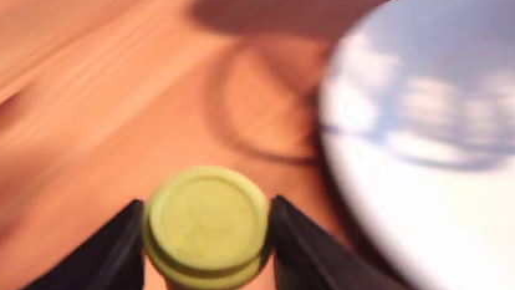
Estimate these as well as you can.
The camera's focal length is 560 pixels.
the green coffee capsule grasp width (centimetres): 3
more remote of the green coffee capsule and the white plate: white plate
